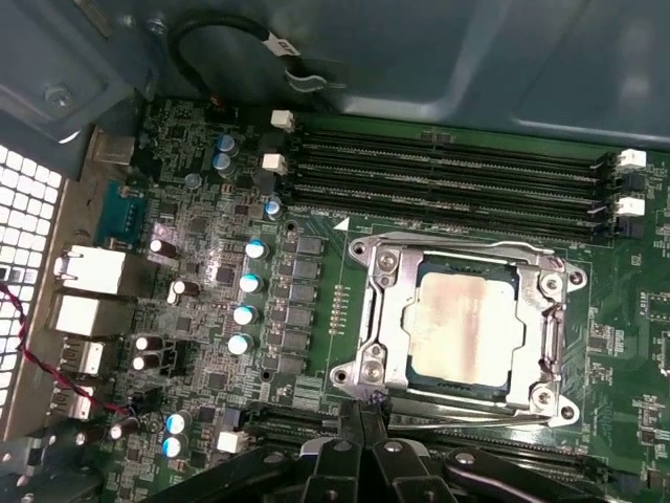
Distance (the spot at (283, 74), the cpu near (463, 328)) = 5 inches
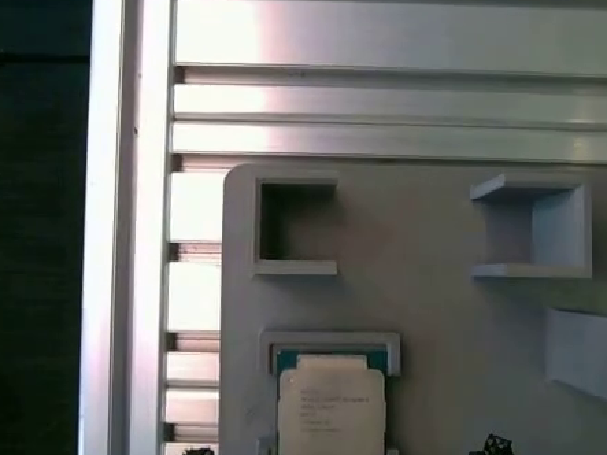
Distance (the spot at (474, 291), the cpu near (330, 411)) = 3 inches
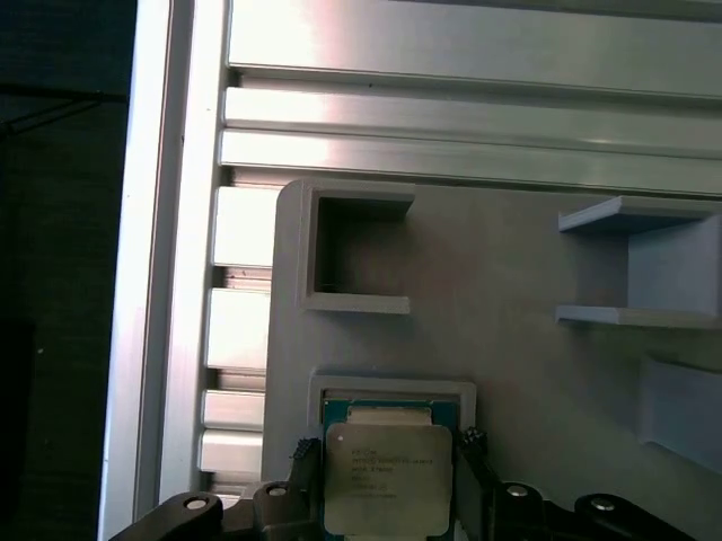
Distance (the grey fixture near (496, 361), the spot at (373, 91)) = 5 inches
